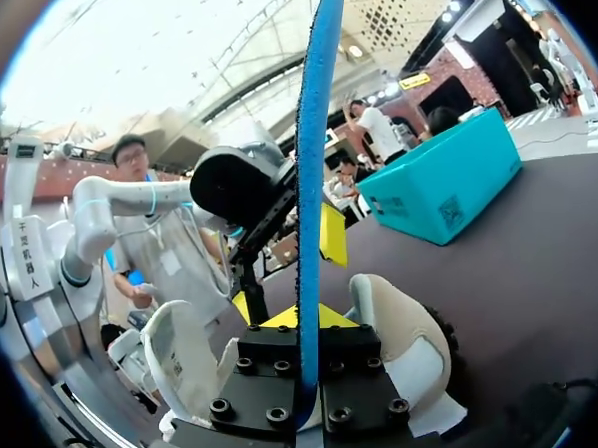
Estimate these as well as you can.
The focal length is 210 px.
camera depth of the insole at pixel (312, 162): 2.2in.
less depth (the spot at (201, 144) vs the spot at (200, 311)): The spot at (200, 311).
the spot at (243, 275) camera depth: 7.7in.
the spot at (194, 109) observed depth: 179.1in.
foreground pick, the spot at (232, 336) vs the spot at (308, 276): The spot at (308, 276).
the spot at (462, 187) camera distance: 10.1in.
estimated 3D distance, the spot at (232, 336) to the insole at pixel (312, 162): 21.4in.
